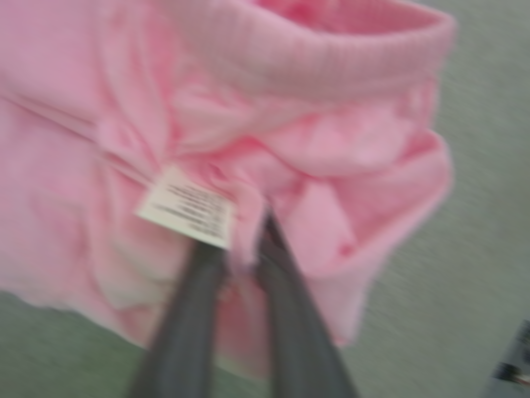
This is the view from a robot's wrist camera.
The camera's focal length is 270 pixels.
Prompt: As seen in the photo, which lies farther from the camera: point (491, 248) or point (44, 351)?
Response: Point (491, 248).

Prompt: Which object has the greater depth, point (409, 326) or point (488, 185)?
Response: Point (488, 185).

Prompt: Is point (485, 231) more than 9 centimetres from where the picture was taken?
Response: Yep.

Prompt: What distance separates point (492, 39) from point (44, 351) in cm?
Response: 29 centimetres.

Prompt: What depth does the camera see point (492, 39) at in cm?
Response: 18 centimetres.

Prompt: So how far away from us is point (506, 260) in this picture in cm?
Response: 16 centimetres.

